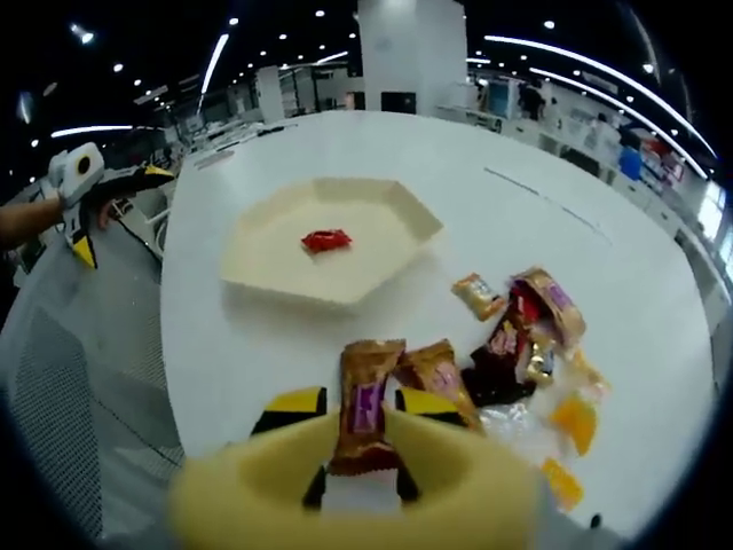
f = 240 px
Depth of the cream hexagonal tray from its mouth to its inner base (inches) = 1.0 inches
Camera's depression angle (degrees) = 44 deg
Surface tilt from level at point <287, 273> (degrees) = 0 deg
